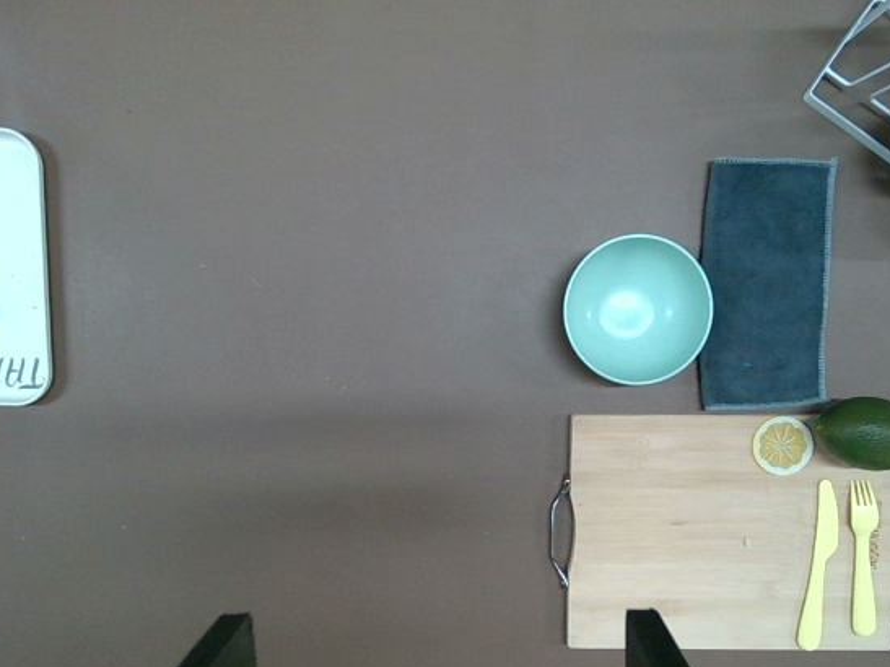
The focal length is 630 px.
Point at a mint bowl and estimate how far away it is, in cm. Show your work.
Position in the image: (636, 300)
Opposite edges: (638, 235), (638, 384)
Apparent size = 384 - 235 = 149 px
Real size: about 13.5 cm
Distance from the camera = focal length * real size / apparent size = 630 * 13.5 / 149 = 57.1 cm
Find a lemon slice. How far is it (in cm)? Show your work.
Position in the image: (781, 446)
Opposite edges: (752, 445), (812, 445)
Apparent size = 812 - 752 = 60 px
Real size: about 5.8 cm
Distance from the camera = focal length * real size / apparent size = 630 * 5.8 / 60 = 60.9 cm
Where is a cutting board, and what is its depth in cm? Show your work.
Position in the image: (687, 534)
Opposite edges: (734, 647), (736, 415)
Apparent size = sqrt((736 - 734)^2 + (647 - 415)^2) = 232 px
Real size: about 23.5 cm
Distance from the camera = focal length * real size / apparent size = 630 * 23.5 / 232 = 63.8 cm
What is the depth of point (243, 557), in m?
0.637
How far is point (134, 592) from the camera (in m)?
0.642
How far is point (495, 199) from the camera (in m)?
0.602
